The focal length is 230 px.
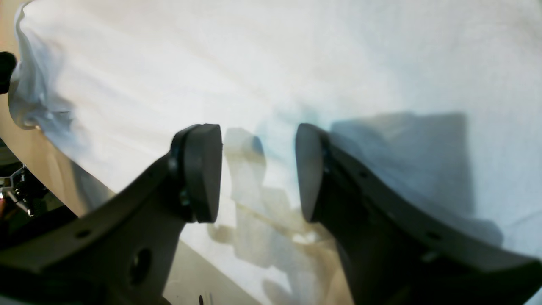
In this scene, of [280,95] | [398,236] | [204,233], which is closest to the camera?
[398,236]

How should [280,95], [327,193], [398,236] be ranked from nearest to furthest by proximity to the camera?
[398,236] < [327,193] < [280,95]

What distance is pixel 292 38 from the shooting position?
0.115 meters

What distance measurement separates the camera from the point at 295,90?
12.0 centimetres

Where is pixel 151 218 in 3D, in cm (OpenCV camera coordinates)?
(-3.6, 2.0, 7.0)

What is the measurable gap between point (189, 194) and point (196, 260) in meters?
0.132

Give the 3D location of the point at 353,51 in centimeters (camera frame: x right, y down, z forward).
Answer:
(3.7, -4.5, 10.4)

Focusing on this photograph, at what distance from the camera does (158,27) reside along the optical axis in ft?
0.506

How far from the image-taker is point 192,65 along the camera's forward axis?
0.148 metres

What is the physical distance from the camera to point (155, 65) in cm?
16.4

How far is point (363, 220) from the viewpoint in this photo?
6.7 cm

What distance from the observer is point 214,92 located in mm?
144

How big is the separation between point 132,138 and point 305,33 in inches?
6.00

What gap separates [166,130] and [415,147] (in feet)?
0.513

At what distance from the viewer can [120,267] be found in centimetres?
5.8

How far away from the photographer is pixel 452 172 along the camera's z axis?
3.77 inches

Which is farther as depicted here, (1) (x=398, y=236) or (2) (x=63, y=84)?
(2) (x=63, y=84)

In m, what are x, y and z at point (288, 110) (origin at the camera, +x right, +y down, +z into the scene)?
(0.010, -0.022, 0.124)

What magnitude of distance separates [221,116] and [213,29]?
0.163 ft

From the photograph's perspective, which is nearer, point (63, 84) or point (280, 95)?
point (280, 95)

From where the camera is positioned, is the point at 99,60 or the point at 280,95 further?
the point at 99,60

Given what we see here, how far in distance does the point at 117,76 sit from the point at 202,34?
0.094m

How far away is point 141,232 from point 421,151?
0.360 ft
